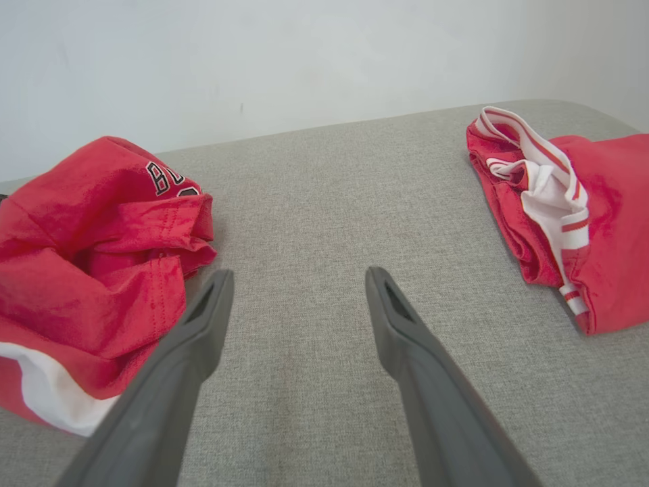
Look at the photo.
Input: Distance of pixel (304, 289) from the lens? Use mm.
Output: 207 millimeters
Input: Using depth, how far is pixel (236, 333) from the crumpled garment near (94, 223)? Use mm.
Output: 111 millimeters
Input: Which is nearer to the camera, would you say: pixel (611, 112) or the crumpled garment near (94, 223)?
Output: The crumpled garment near (94, 223)
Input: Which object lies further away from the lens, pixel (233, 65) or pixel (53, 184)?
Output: Pixel (233, 65)
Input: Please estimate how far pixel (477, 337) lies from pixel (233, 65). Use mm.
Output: 547 millimeters
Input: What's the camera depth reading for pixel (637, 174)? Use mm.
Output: 204 millimeters
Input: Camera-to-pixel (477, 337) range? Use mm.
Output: 172 millimeters
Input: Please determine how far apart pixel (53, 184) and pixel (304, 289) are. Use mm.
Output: 161 millimeters
